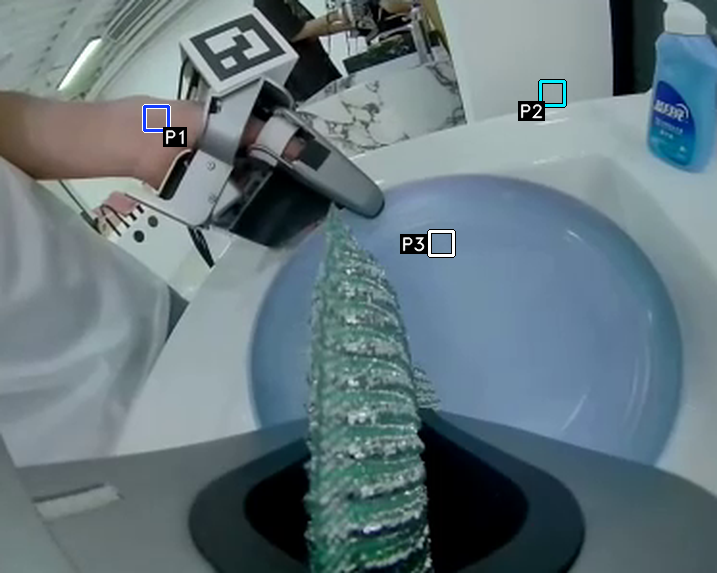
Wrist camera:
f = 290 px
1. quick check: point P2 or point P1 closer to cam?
point P1
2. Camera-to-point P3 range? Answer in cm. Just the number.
20.4
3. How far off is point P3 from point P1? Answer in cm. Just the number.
22.2
